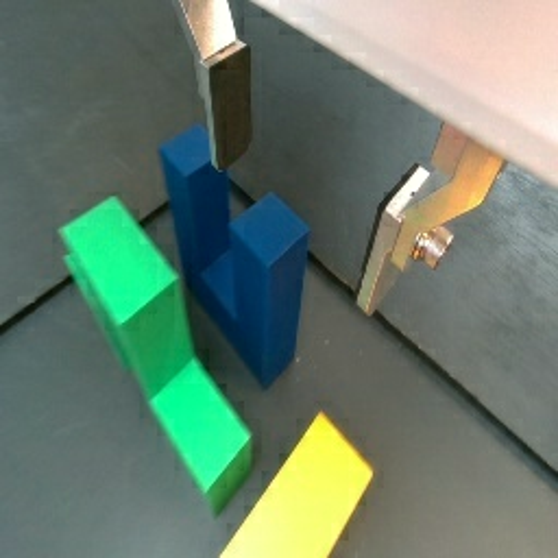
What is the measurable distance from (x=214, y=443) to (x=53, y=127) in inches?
9.18

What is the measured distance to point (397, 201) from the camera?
10.3cm

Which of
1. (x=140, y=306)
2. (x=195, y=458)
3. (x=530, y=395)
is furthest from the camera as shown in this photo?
(x=530, y=395)

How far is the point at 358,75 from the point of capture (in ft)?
0.919

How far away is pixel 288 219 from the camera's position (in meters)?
0.182

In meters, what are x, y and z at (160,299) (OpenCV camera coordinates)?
(-0.052, 0.006, 0.158)

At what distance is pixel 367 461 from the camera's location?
22.2 cm

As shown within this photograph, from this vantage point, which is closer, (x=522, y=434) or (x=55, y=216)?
(x=522, y=434)

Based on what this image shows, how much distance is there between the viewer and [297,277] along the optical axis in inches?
7.70

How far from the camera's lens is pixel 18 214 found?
25.9 cm

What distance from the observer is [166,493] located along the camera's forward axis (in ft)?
0.682

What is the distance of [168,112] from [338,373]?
0.789 feet

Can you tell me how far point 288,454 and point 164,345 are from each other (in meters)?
0.101

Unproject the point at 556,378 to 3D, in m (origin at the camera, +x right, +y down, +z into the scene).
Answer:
(0.182, 0.047, 0.217)

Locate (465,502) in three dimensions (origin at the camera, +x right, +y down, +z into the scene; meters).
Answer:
(0.121, 0.104, 0.212)

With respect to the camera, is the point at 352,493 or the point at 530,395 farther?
the point at 530,395

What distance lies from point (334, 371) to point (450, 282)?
3.82 inches

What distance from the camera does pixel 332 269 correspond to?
28.7 cm

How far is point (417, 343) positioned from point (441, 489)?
0.075 metres

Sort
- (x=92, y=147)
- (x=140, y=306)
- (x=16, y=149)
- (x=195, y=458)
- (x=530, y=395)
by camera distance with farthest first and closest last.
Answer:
(x=92, y=147) > (x=16, y=149) > (x=530, y=395) > (x=195, y=458) > (x=140, y=306)

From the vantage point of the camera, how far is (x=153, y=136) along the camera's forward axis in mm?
319

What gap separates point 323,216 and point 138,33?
211mm

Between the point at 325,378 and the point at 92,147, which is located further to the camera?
the point at 92,147
